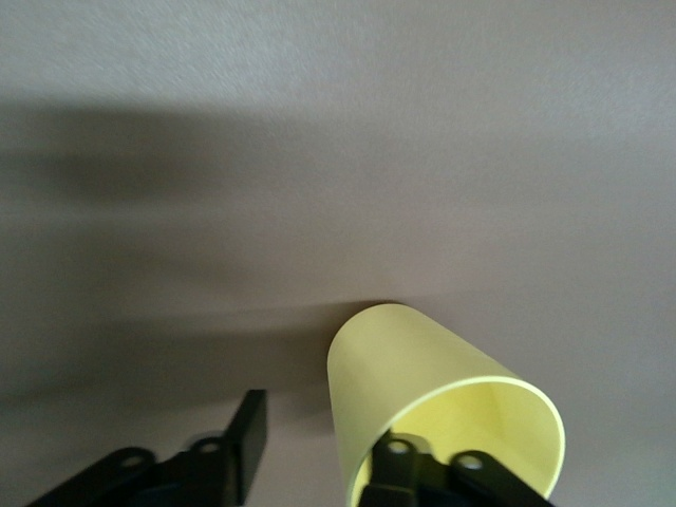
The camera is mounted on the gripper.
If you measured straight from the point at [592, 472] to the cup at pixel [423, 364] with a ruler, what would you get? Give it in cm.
27.5 centimetres.
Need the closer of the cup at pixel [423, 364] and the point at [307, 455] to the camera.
The cup at pixel [423, 364].
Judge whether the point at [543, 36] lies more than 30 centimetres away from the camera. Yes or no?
No.
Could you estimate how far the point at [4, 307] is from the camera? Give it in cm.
13.8 centimetres.
